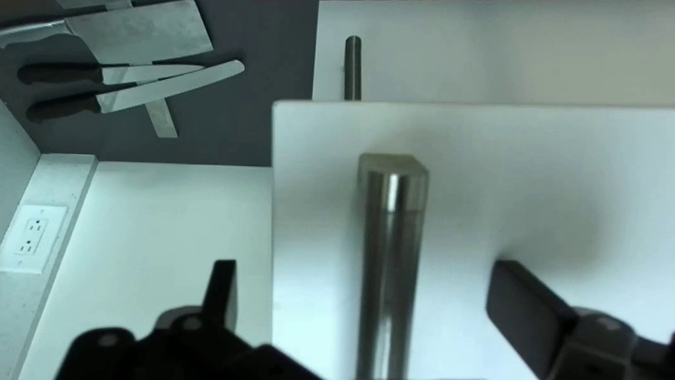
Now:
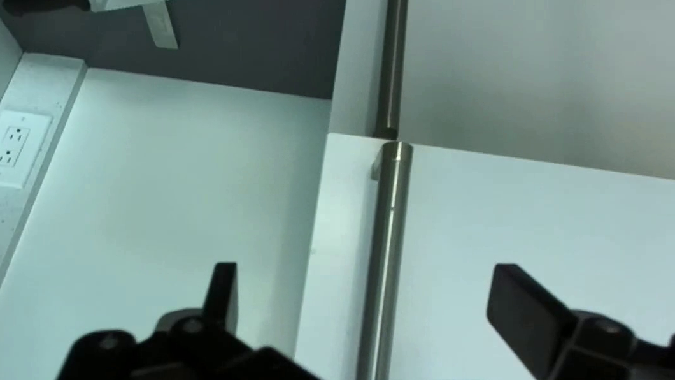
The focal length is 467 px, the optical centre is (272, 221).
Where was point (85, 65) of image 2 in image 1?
[96, 159]
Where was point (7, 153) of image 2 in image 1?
[28, 242]
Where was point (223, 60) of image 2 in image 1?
[218, 144]
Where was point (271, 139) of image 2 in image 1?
[267, 209]
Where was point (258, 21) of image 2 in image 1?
[245, 107]
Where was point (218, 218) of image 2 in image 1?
hidden
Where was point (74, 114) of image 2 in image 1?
[87, 203]
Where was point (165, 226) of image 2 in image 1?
[175, 296]
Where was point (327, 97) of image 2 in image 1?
hidden
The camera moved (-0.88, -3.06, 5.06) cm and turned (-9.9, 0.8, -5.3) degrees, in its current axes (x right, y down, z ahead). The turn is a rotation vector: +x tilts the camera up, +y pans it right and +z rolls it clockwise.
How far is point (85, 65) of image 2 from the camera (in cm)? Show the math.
In image 1: (96, 159)
Lens distortion: small
Corrected for the turn = (96, 159) rotated by (9.9, -0.8, 5.3) degrees = (91, 56)
Disparity in y = 56 - 65 = -9 px, too small to triangulate
Depth: about 75.2 cm
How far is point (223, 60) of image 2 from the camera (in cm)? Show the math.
In image 1: (218, 144)
Lens distortion: small
Corrected for the turn = (218, 144) rotated by (9.9, -0.8, 5.3) degrees = (220, 52)
Disparity in y = 52 - 60 = -8 px, too small to triangulate
Depth: about 69.1 cm
